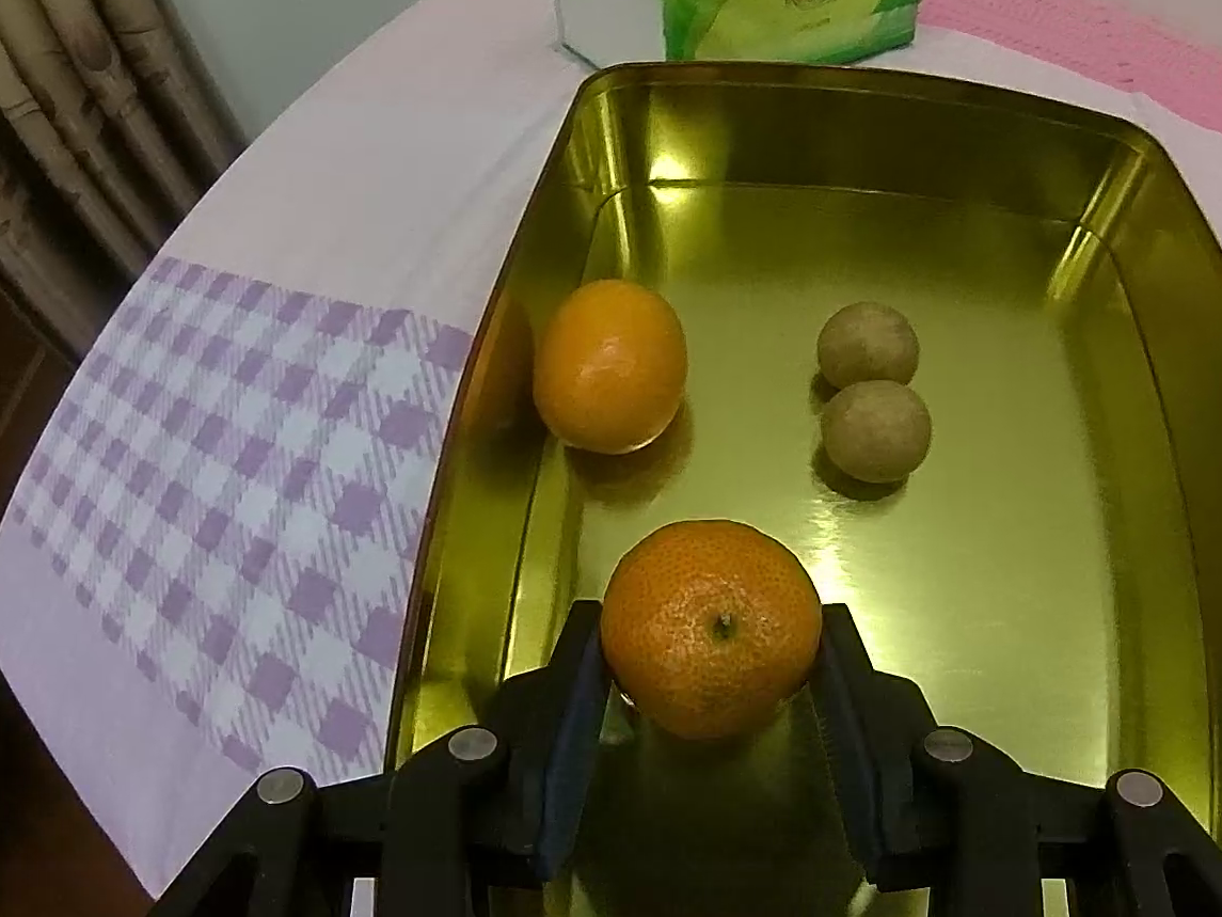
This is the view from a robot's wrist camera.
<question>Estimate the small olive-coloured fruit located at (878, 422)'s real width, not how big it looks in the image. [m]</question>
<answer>About 0.025 metres across.</answer>
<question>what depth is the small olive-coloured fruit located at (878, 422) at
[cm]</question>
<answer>It's roughly 14.0 centimetres from the lens.</answer>
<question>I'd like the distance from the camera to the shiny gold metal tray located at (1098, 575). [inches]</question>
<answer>5.6 inches.</answer>
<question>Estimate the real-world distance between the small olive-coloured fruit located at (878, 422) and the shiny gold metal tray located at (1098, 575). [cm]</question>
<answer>Around 7.1 centimetres.</answer>
